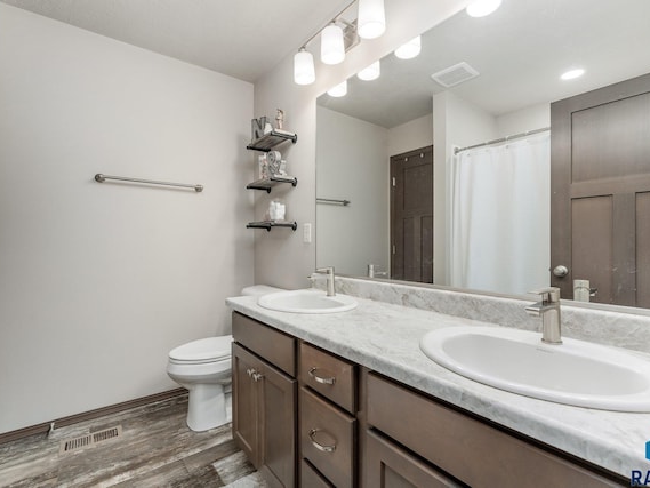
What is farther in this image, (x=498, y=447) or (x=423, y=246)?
(x=423, y=246)

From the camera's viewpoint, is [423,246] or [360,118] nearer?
[423,246]

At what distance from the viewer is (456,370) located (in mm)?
679

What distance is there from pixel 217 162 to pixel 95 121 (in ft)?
2.54

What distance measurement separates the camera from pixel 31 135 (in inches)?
65.9

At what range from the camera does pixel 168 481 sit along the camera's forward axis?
1.38 meters

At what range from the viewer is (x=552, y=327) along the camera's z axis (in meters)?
0.84

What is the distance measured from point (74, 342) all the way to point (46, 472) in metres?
0.66

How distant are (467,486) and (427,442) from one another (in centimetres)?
10

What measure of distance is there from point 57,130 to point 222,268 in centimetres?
130

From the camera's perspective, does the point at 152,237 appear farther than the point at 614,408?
Yes

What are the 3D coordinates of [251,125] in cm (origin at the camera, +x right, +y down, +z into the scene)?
(-59, -95, 242)

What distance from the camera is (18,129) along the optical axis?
64.7 inches

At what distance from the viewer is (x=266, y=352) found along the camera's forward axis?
1239mm

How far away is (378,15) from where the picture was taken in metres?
1.35

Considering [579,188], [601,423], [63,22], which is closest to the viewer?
[601,423]

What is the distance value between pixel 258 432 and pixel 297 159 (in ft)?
5.21

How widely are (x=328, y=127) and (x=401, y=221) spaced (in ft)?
2.53

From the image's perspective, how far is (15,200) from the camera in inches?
64.4

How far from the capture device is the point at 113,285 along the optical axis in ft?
6.33

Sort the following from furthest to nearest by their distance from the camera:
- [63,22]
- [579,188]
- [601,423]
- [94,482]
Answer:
[63,22]
[94,482]
[579,188]
[601,423]

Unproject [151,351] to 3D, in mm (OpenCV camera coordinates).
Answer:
(-1197, 739, 2059)

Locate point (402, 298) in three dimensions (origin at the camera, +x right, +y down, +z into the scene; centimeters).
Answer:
(35, 25, 140)
